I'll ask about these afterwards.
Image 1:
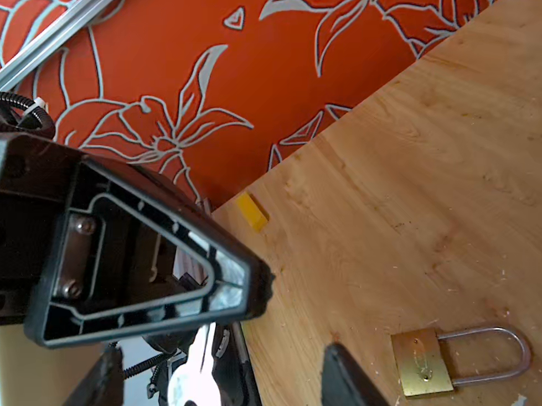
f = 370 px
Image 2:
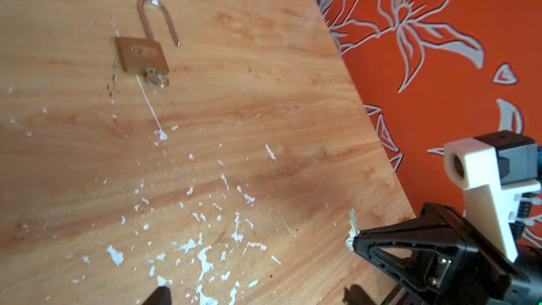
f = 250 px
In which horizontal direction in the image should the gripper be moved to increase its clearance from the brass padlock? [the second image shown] Right.
